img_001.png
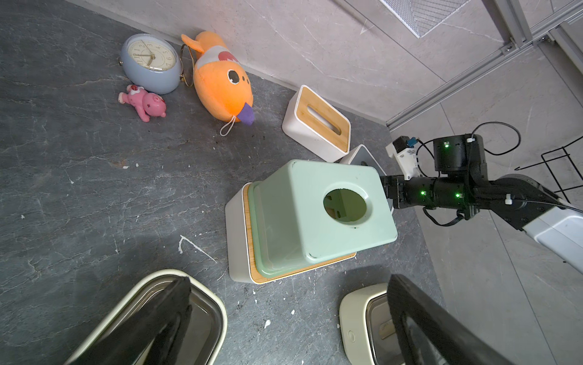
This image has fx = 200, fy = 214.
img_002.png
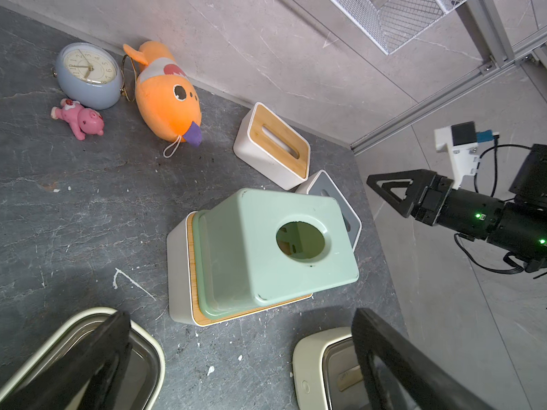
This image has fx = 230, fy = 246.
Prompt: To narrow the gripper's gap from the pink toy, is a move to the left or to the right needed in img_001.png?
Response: Left.

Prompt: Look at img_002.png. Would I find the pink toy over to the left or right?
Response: Left.

